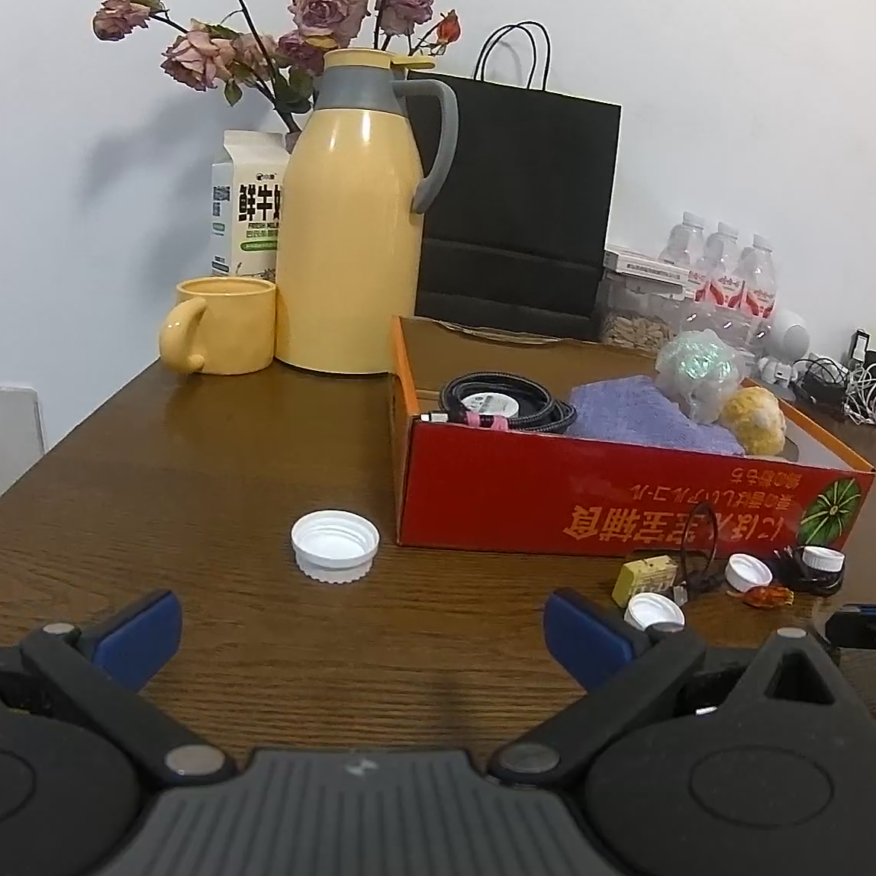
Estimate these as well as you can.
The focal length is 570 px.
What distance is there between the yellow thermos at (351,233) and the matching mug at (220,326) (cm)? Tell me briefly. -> Close to 14.2 centimetres.
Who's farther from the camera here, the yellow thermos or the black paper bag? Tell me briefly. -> The black paper bag is further.
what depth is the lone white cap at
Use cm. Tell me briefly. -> The camera is 26.3 centimetres from the lone white cap.
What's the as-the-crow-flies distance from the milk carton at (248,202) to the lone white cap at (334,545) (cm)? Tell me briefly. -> Roughly 42.6 centimetres.
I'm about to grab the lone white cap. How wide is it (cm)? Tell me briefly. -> Somewhere near 4.1 centimetres.
